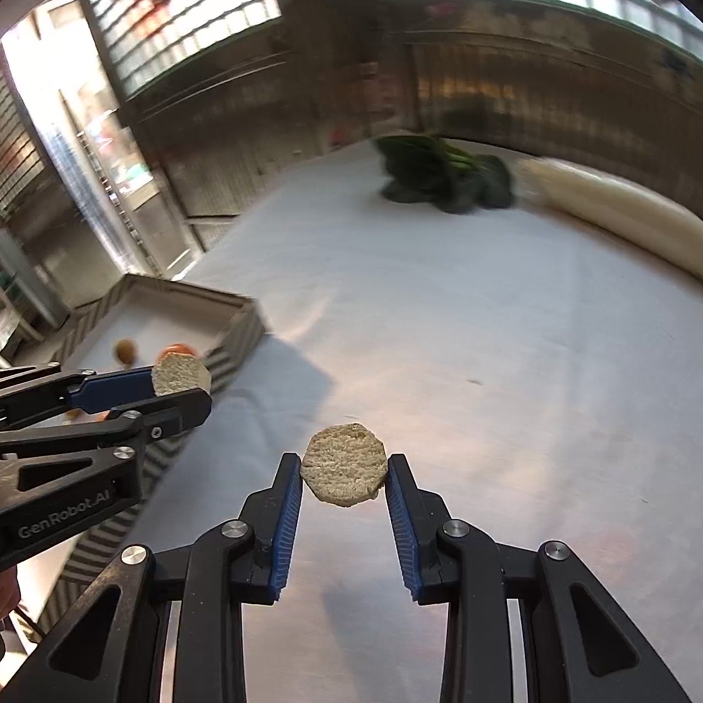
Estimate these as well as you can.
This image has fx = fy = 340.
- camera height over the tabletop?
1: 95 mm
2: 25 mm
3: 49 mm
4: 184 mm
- 4
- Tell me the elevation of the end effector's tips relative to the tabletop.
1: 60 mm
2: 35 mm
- 1
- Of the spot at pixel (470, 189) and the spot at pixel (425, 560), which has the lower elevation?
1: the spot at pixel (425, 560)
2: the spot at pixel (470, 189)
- 2
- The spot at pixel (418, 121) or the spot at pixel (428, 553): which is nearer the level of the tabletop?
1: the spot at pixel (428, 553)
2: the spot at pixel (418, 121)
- 2
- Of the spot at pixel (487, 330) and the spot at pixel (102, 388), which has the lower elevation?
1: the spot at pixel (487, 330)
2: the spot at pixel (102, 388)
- 1
